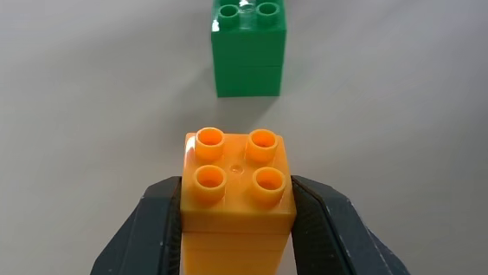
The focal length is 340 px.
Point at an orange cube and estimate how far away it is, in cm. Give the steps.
Pixel: (237, 200)
Edge pixels: (181, 202), (294, 202)
Size in the image = 294 - 181 = 113 px
True size ≈ 3.0 cm
Depth = focal length * true size / size in the image = 340 * 3.0 / 113 = 9.0 cm
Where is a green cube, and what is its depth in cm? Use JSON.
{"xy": [248, 39], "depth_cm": 14.2}
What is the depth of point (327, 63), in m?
0.172
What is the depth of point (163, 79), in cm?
18.4
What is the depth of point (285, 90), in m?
0.167
